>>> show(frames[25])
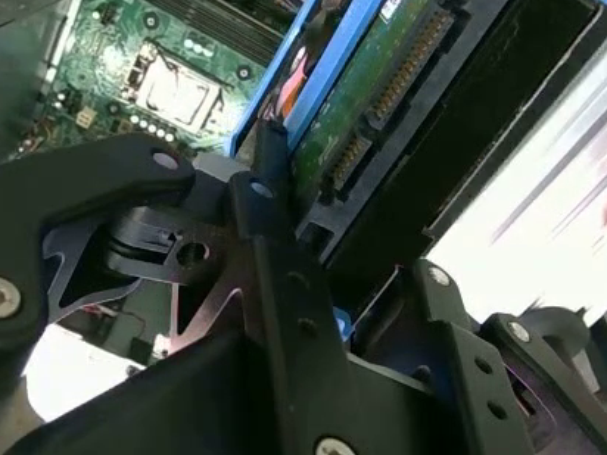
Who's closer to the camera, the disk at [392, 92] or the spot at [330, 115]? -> disk at [392, 92]
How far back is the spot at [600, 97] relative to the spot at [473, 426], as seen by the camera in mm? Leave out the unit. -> 363
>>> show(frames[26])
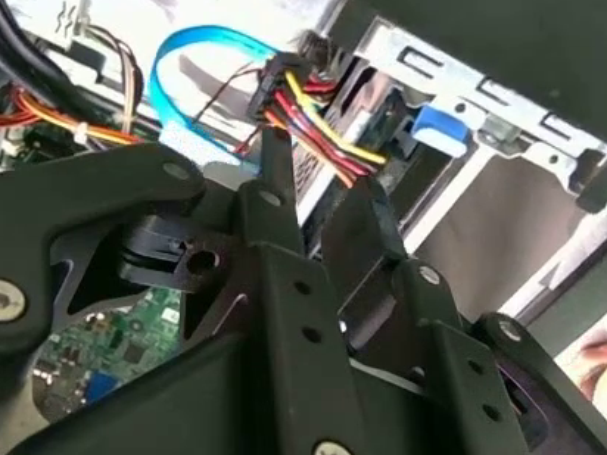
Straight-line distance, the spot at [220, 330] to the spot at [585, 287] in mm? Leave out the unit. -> 145
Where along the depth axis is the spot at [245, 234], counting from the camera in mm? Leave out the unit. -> 106
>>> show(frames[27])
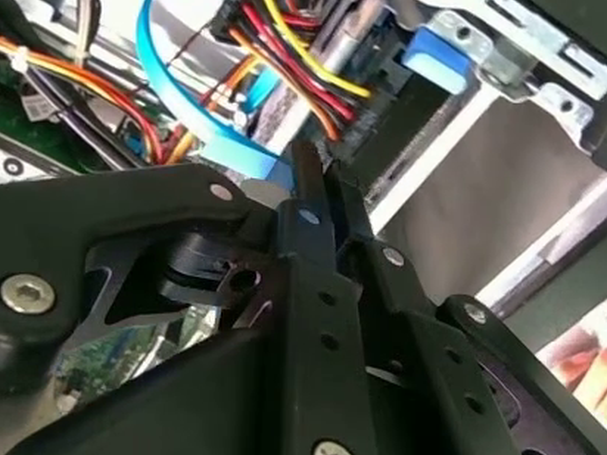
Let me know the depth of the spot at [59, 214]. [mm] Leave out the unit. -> 87
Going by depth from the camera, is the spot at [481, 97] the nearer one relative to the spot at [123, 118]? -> Yep.
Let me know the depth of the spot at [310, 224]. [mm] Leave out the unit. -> 120
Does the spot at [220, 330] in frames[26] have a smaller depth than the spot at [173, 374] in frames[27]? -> Nope.
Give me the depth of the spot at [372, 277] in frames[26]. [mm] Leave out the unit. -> 135
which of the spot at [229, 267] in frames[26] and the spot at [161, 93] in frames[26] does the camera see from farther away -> spot at [161, 93] in frames[26]
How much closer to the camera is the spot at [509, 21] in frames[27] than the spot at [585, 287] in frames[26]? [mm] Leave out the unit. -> 61
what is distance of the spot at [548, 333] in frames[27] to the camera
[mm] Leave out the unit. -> 184
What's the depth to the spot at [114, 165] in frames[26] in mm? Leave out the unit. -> 102
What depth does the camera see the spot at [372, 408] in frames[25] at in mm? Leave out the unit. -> 85
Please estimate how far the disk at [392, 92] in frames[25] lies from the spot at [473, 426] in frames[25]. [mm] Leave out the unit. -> 60
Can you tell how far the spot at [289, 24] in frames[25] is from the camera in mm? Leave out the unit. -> 394
